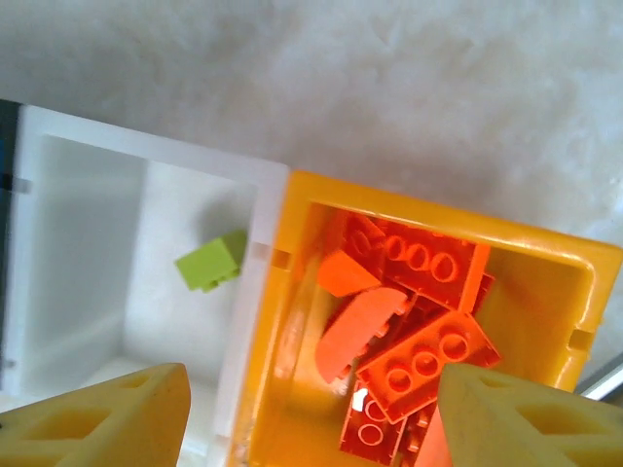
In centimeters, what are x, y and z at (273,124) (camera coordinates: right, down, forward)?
(-2.2, -6.6, 22.1)

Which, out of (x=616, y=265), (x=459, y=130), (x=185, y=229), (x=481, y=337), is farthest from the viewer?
(x=185, y=229)

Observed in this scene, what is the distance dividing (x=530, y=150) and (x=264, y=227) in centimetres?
14.6

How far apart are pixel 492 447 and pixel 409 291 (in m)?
0.124

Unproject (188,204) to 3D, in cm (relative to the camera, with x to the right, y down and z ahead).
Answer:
(-7.6, -2.0, 23.6)

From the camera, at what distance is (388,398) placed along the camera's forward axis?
0.633 feet

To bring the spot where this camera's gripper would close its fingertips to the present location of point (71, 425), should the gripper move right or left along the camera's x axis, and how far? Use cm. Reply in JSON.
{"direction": "left", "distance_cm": 4.6}

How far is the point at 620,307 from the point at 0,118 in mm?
314

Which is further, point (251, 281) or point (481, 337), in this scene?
point (481, 337)

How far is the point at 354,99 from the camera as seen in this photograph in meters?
0.210

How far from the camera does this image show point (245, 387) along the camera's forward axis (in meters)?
0.161

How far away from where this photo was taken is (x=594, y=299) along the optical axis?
0.131m

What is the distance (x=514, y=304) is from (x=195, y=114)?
201 millimetres

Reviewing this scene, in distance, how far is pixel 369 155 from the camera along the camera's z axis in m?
0.213

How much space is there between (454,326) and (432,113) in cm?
11.1

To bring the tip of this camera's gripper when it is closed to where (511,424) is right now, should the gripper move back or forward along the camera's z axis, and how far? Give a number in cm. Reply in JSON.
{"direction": "back", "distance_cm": 3.1}

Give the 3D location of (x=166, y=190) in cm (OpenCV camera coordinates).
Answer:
(-9.0, -3.0, 23.8)

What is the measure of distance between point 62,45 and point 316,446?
0.956ft

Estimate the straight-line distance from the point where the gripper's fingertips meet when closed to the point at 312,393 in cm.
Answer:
15.9

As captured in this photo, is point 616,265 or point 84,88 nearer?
point 616,265

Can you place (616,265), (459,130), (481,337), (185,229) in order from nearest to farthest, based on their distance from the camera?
(616,265)
(481,337)
(459,130)
(185,229)

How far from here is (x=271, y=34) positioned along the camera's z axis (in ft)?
0.701

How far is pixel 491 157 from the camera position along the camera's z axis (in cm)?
20.1

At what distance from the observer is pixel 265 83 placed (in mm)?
218

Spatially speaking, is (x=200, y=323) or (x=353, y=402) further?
(x=200, y=323)

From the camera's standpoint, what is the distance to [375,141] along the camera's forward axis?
211 mm

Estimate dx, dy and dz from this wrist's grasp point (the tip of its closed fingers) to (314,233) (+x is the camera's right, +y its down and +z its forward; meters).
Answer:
(0.001, -0.037, 0.073)
